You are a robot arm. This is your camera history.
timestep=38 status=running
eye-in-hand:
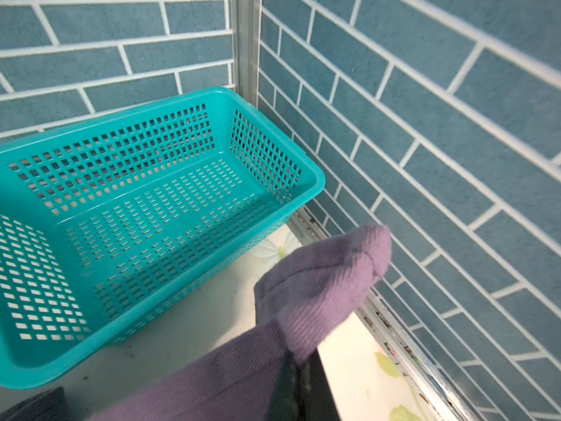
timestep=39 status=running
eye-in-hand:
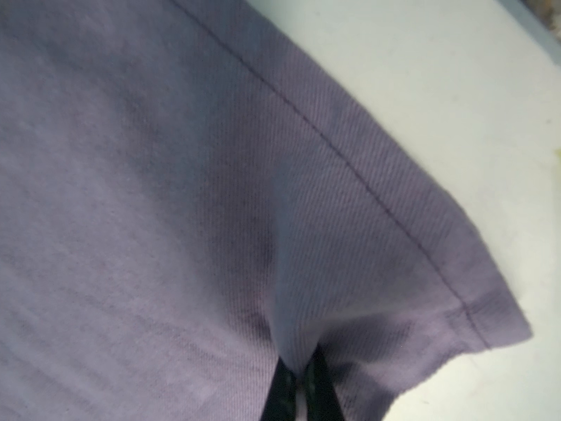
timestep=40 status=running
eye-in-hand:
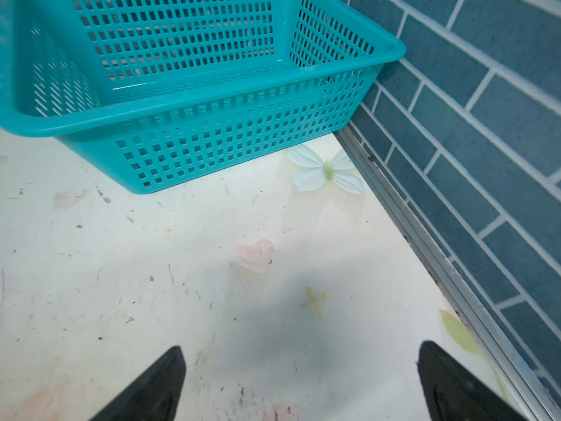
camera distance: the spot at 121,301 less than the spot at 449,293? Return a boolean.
True
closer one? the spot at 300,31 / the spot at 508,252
The spot at 508,252.
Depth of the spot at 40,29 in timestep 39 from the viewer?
9.2 cm.
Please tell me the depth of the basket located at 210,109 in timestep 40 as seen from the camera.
19.9 cm.
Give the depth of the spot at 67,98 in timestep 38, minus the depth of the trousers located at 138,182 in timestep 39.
23.1 cm.
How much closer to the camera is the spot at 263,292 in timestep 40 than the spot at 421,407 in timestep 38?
7.8 cm.
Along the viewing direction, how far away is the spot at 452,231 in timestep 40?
27.4 cm.
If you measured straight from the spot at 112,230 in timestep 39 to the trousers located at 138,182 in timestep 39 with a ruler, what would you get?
2.4 cm.
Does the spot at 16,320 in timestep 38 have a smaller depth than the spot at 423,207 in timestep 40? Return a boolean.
True
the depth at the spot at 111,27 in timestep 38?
30.5 cm.
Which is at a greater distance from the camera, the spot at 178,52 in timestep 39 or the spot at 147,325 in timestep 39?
The spot at 147,325 in timestep 39.
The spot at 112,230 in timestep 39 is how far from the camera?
10.3 cm.
